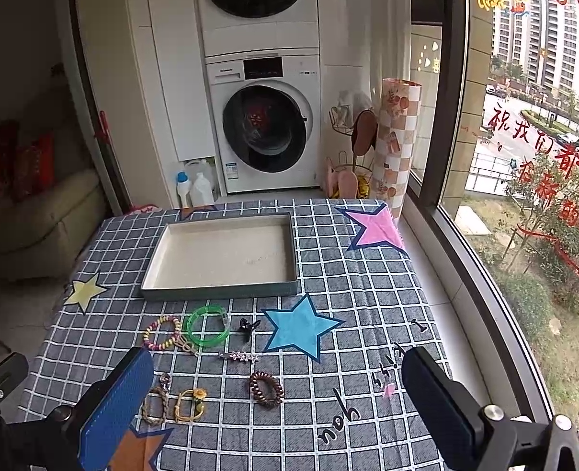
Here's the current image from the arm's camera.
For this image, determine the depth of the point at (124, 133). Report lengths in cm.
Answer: 120.4 cm
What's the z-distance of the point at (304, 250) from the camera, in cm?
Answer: 61.0 cm
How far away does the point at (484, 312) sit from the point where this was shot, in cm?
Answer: 91.0 cm
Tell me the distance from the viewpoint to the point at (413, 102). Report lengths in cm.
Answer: 104.8 cm
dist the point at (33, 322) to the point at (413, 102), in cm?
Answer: 212.3 cm
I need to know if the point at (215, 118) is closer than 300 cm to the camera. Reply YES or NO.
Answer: YES
